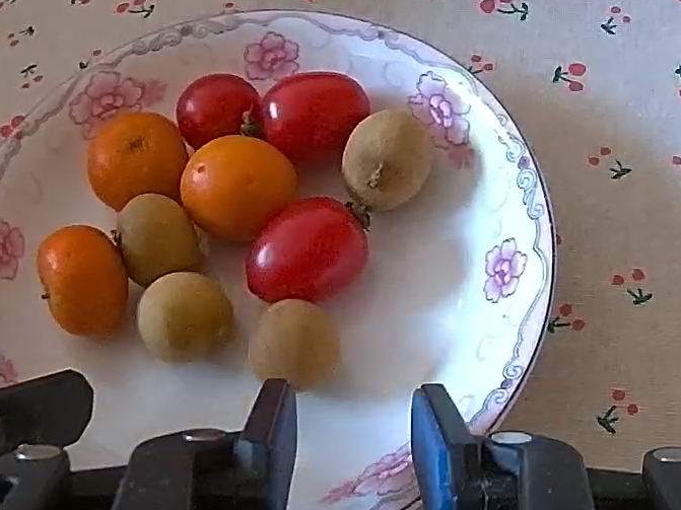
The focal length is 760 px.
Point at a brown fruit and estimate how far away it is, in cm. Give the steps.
Location: (297, 342)
Endpoints: (255, 332), (340, 356)
Size in the image = sqrt((340 - 255)**2 + (356 - 332)**2) = 88 px
True size ~ 2.4 cm
Depth = focal length * true size / size in the image = 760 * 2.4 / 88 = 20.7 cm
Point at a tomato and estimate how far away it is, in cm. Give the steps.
Location: (309, 249)
Endpoints: (250, 290), (357, 219)
Size in the image = sqrt((357 - 250)**2 + (290 - 219)**2) = 128 px
True size ~ 3.7 cm
Depth = focal length * true size / size in the image = 760 * 3.7 / 128 = 22.0 cm
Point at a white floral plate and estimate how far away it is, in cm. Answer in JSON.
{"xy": [450, 300], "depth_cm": 21.8}
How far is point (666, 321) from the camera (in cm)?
21.5
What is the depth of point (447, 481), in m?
0.102
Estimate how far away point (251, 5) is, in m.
0.310
